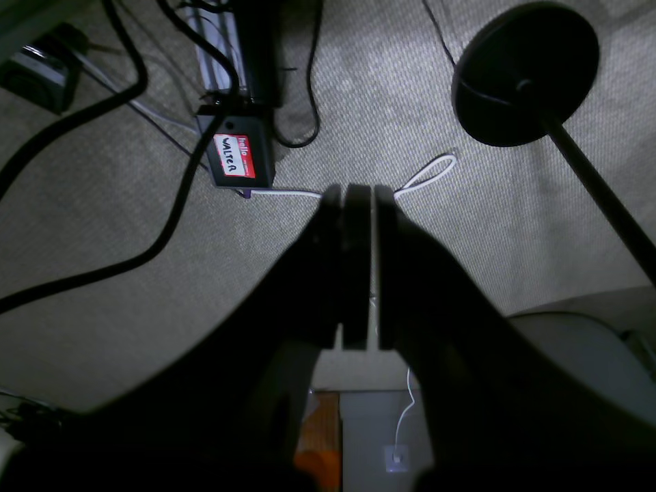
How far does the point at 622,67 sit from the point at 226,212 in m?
0.748

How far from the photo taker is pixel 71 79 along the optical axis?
0.595 m

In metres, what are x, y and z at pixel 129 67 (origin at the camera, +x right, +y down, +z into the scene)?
(-0.293, -0.265, 0.586)

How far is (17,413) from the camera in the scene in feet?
5.410

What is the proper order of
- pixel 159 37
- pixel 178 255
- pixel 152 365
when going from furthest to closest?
pixel 152 365 → pixel 178 255 → pixel 159 37

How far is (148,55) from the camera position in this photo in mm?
573

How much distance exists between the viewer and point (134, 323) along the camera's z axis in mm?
1128

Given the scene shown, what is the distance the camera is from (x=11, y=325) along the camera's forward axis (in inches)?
45.07

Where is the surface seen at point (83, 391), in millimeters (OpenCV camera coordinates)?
(-901, 543, 1477)

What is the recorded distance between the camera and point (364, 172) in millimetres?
709

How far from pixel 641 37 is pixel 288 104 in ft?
1.794

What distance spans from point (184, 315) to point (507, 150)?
92.6cm

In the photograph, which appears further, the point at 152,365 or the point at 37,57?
the point at 152,365

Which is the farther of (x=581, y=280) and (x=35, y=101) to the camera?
(x=581, y=280)

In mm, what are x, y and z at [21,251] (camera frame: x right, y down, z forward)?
(-686, 13, 908)

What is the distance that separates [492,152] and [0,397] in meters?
1.922

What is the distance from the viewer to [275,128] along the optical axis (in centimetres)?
65.1

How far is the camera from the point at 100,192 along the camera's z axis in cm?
77.0

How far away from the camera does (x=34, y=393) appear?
149.6 cm

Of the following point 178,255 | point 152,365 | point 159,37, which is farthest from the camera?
point 152,365

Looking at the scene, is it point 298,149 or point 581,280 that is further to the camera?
point 581,280

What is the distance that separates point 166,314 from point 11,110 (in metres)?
0.606

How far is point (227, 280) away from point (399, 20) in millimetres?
702
